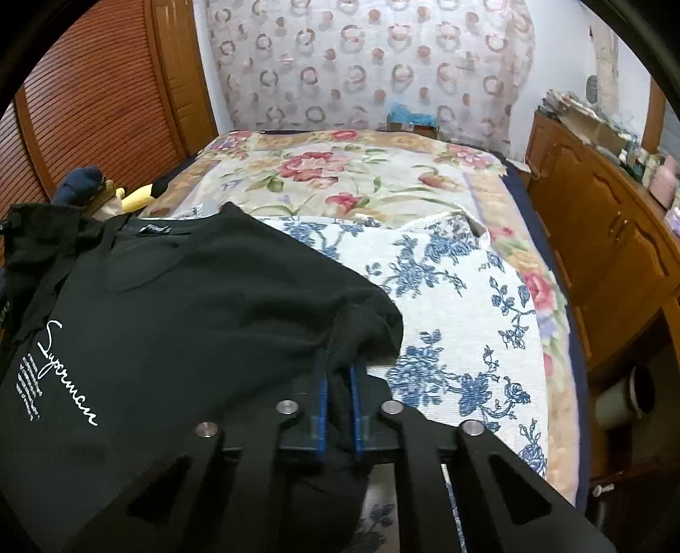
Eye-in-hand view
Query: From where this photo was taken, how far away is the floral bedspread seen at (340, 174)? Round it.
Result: 31 inches
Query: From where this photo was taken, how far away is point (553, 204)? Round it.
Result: 40 inches
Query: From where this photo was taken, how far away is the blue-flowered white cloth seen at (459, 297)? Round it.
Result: 5 inches
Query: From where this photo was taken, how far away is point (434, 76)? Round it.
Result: 45 inches
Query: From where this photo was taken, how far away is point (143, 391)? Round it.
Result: 4 inches
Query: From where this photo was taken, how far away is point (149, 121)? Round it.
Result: 30 inches
